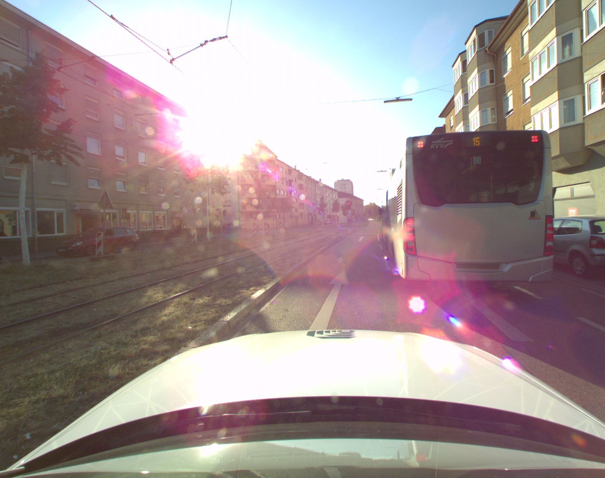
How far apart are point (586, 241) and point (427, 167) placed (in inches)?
188

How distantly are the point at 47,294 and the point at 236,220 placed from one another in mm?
55337

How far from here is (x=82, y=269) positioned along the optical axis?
10995mm

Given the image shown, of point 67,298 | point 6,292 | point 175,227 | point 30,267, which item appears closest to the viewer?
point 67,298

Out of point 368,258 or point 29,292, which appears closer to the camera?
point 29,292

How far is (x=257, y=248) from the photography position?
690 inches

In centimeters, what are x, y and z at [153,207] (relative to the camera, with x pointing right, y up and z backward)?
(-1471, 313, -3042)

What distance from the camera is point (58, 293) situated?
7.30 m

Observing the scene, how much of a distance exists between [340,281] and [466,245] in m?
3.18

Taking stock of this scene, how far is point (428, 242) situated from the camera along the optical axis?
509 cm

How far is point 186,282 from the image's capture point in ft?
25.7

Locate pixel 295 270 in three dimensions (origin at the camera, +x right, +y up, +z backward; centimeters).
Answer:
(-17, -89, -878)

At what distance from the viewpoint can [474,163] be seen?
481 centimetres

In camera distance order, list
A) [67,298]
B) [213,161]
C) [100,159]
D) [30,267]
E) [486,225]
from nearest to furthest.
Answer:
[486,225], [67,298], [30,267], [213,161], [100,159]

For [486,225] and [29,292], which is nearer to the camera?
[486,225]

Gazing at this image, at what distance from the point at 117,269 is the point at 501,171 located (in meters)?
11.7

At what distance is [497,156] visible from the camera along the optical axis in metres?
4.70

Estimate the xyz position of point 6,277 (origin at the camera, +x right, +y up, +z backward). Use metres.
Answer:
(-8.34, -1.05, -9.18)

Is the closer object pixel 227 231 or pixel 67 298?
pixel 67 298

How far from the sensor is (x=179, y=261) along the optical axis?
41.1 feet

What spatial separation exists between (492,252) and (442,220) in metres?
1.06

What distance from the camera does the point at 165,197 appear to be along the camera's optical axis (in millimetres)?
31988

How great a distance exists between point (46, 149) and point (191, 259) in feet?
19.6
